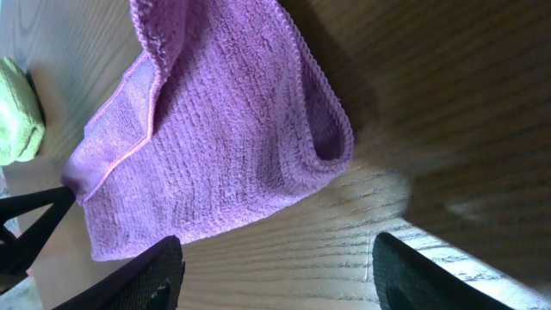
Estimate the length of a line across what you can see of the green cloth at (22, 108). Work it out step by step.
Real span ≈ 14.6 cm
Edge pixels: (22, 71), (22, 161)
Span in the image = 161 − 71 = 90 px
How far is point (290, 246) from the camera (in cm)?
14.0
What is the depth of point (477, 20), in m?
0.08
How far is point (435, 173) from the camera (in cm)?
9.3
